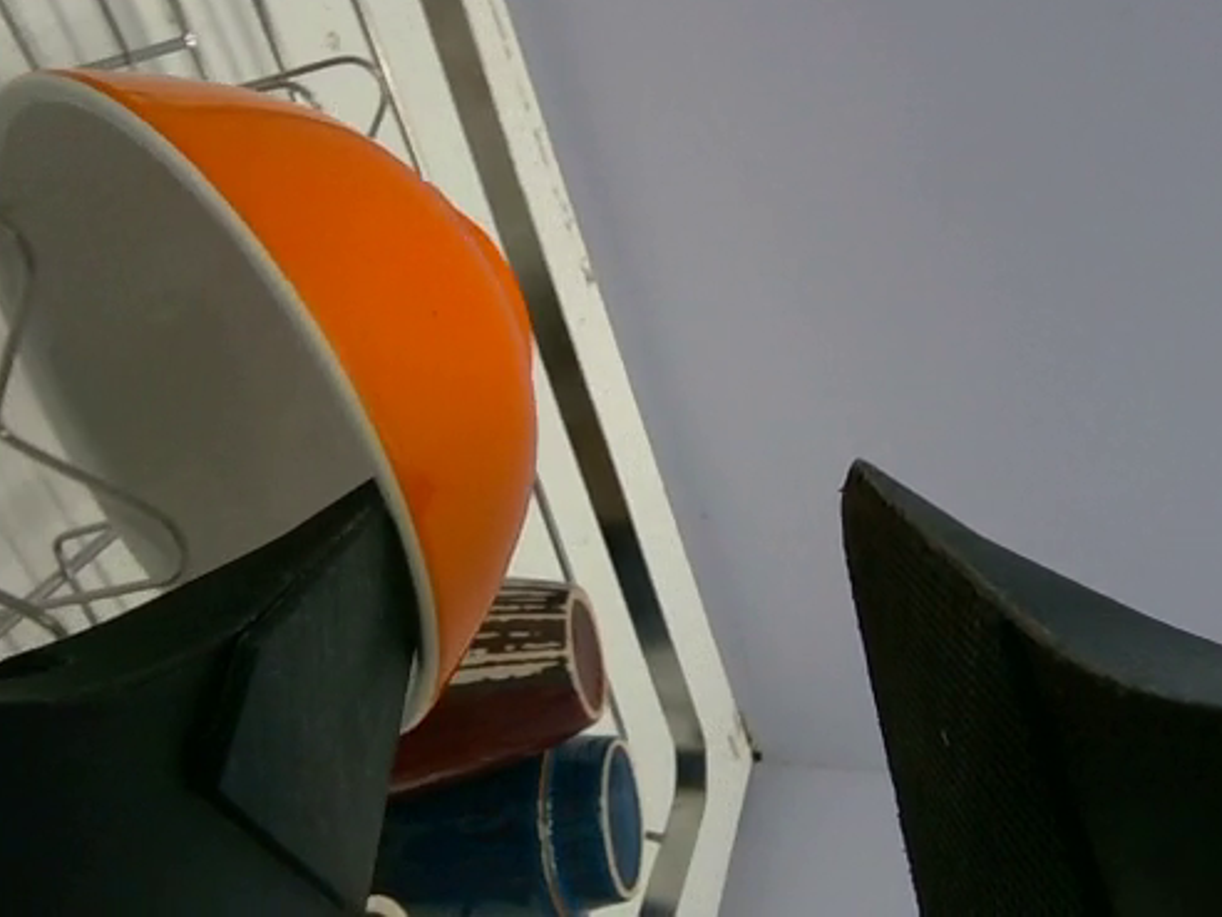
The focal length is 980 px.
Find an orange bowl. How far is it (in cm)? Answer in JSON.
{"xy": [229, 209], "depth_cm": 12.3}
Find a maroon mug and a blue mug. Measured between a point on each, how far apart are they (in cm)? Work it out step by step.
Maroon mug: at (527, 687), depth ≈ 28.2 cm
Blue mug: at (537, 836), depth ≈ 30.5 cm
Gap across the image ≈ 5.6 cm
Depth gap = 30.5 - 28.2 = 2.3 cm
Distance = sqrt(gap across the image^2 + depth gap^2) = sqrt(5.6^2 + 2.3^2) = 6.1 cm
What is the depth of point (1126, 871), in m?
0.06
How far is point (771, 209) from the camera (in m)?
0.59
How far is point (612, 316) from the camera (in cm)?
65.5
